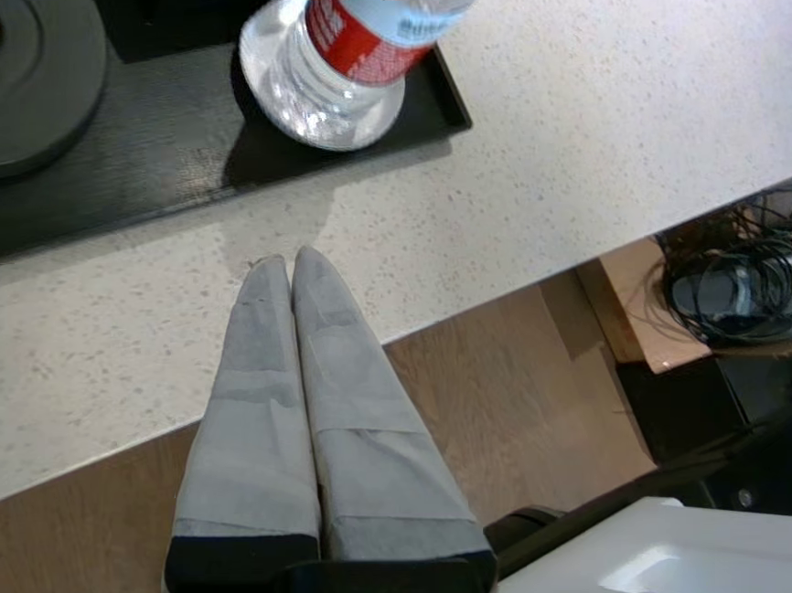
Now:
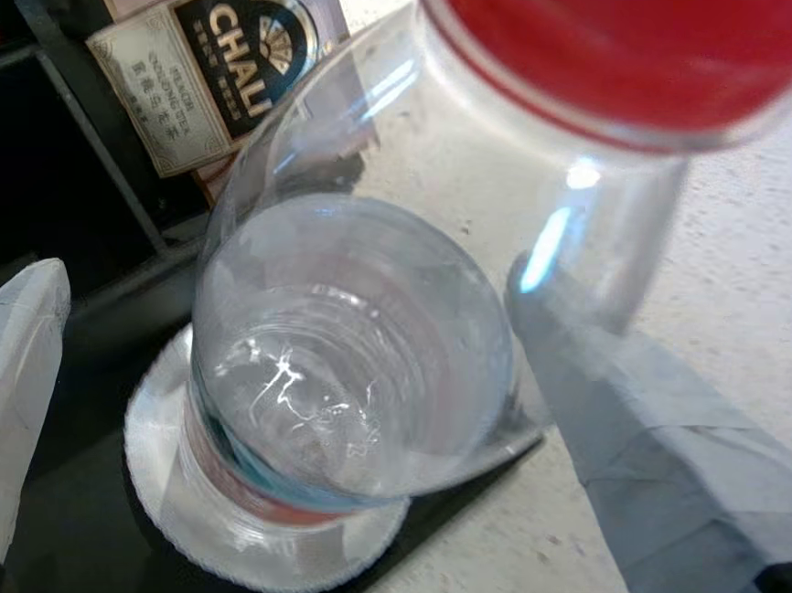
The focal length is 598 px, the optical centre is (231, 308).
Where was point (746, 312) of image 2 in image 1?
[615, 121]
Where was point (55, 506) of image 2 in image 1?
[185, 72]
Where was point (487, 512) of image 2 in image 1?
[427, 165]
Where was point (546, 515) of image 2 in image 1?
[458, 179]
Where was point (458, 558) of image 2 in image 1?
[404, 181]
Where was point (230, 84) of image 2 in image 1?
out of view
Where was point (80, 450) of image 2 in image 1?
[204, 48]
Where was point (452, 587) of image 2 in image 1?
[396, 192]
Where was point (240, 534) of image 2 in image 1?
[296, 106]
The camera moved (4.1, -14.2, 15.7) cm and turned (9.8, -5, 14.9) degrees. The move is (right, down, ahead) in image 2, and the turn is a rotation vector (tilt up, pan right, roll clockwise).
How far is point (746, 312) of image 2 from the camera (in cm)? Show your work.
Same point in image 1: (615, 121)
Lens distortion: too large to triangulate
Estimated depth ≈ 28.6 cm
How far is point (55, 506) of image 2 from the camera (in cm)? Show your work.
Same point in image 1: (185, 72)
Lens distortion: small
With the camera's turn undone = (185, 72) rotated by (-9.8, 5, -14.9) degrees = (195, 196)
Disparity in y = 196 - 506 = -310 px
Pixels from centre = 196 - 308 = -112 px
Depth = (focal length * move down - pixels from centre * move ahead) / disparity = (598 * (-14.2) - (-112) * 15.7) / (-310) = (-8491.6 - (-1758.4)) / (-310) = -6733.2 / (-310) = 21.7 cm
